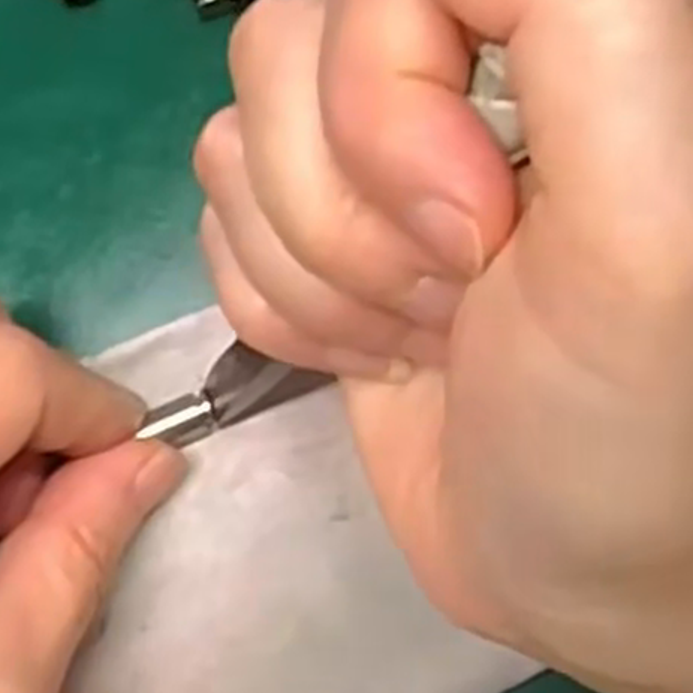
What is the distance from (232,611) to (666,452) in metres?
0.110

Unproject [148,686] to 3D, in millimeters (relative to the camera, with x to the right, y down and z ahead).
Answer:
(-33, 57, 205)

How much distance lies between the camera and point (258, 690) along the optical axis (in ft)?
0.673

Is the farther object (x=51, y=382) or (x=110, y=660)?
(x=110, y=660)

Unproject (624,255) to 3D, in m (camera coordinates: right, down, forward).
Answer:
(0.026, -0.009, 0.109)

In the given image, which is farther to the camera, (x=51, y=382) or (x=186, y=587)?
(x=186, y=587)

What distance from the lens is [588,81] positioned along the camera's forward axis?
0.354 ft

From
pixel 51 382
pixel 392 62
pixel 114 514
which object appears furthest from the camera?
pixel 114 514

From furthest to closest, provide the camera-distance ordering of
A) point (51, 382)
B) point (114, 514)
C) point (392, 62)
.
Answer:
1. point (114, 514)
2. point (51, 382)
3. point (392, 62)

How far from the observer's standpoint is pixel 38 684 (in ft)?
0.592

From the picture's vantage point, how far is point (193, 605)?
0.209m

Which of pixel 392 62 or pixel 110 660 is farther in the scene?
pixel 110 660

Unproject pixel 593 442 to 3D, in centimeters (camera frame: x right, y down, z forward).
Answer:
(2.5, 1.0, 11.8)

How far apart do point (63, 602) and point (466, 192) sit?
10.3 centimetres

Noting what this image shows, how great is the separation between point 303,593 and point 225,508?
0.067ft

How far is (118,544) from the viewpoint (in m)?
0.198

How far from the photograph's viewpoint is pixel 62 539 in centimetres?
19.1

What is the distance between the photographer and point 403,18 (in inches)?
4.74

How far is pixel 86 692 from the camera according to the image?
0.206 meters

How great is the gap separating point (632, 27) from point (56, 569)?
4.99 inches

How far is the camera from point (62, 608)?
187 millimetres

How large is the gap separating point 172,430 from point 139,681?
0.043 meters

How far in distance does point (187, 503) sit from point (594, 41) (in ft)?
0.427
